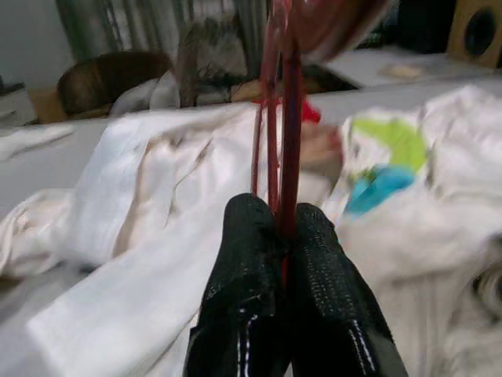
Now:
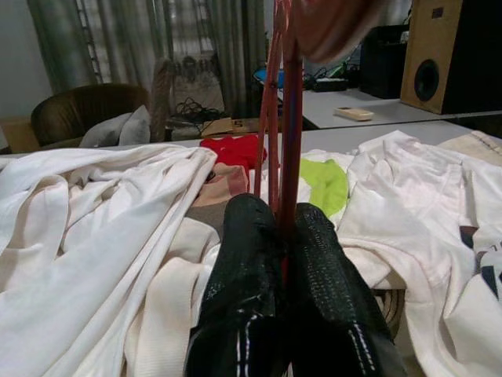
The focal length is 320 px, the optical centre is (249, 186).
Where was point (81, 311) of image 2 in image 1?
hidden
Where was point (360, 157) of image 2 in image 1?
[432, 114]
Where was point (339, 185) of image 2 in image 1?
[416, 143]
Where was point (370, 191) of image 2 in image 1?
[454, 146]
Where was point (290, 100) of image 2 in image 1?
on the gripper
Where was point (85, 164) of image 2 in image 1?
[179, 125]
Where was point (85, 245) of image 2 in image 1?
[211, 199]
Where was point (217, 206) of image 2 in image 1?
[322, 161]
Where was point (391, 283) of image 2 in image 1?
out of view
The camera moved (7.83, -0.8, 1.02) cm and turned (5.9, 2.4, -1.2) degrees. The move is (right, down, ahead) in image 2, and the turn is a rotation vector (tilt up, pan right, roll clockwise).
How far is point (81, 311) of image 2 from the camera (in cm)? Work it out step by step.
In image 1: hidden, so can't triangulate
Estimated depth ≈ 20.5 cm
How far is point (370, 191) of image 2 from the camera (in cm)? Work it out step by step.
In image 1: (454, 146)
Lens distortion: small
Corrected for the turn = (454, 146) rotated by (-5.9, -2.4, 1.2) degrees = (435, 184)
Shift in x = 435 − 370 = 65 px
Pixels from centre = 435 − 249 = 186 px
Depth = (focal length × move right − pixels from centre × move ahead) ÷ shift = (320 × 7.83 − 186 × 1.02) ÷ 65 = (2505.6 − 189.72) ÷ 65 = 2315.88 ÷ 65 = 35.6 cm
